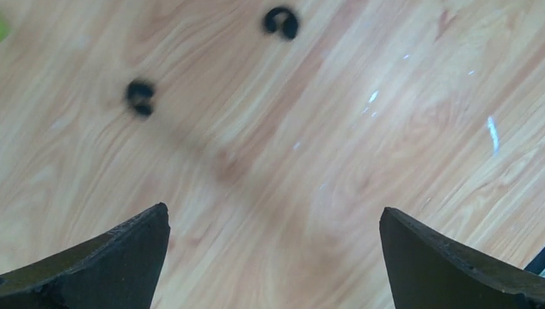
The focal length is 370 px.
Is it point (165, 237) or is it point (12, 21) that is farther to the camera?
point (12, 21)

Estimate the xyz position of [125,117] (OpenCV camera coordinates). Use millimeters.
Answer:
(-111, -28, 284)

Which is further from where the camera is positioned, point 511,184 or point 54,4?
point 511,184

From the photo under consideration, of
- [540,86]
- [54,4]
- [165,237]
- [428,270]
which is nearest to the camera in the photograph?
[428,270]

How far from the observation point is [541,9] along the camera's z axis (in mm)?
280

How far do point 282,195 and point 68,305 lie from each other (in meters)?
0.233

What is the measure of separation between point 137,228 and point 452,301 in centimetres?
9.0

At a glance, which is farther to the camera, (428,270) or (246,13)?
(246,13)

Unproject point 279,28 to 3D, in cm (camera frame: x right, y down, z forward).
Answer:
(0.5, -9.1, 27.4)

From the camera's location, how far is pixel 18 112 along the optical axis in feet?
0.918

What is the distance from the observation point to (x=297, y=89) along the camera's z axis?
28.6cm

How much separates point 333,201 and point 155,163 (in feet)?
0.482

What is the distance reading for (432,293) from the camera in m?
0.098

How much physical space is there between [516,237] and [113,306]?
343 mm

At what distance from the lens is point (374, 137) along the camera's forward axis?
11.65 inches

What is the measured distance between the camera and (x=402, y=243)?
0.122 meters

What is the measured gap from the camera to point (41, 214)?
29.7cm

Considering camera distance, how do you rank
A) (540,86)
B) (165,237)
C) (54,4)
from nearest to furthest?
1. (165,237)
2. (54,4)
3. (540,86)

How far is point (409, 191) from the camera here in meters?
0.307

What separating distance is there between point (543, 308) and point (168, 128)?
26.5 cm

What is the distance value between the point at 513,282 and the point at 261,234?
24.5cm

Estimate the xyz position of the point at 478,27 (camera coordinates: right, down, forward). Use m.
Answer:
(0.156, -0.096, 0.281)

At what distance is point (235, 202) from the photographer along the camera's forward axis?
303mm
